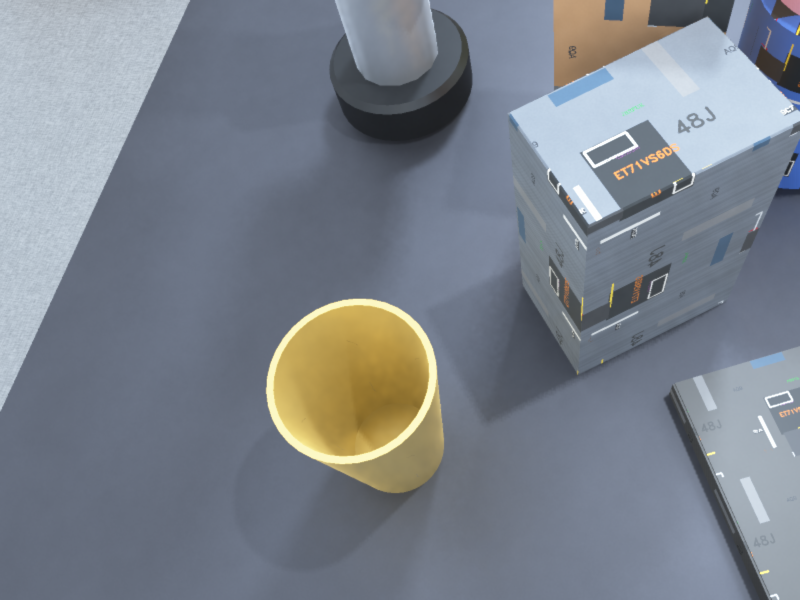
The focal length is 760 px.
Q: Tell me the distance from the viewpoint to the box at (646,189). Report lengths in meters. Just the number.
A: 0.281
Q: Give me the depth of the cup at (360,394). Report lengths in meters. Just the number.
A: 0.404
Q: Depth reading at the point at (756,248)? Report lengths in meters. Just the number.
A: 0.429
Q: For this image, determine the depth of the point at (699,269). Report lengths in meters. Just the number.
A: 0.361
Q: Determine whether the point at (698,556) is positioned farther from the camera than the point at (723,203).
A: yes
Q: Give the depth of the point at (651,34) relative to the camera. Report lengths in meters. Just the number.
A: 0.330
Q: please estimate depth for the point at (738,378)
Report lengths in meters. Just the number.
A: 0.383
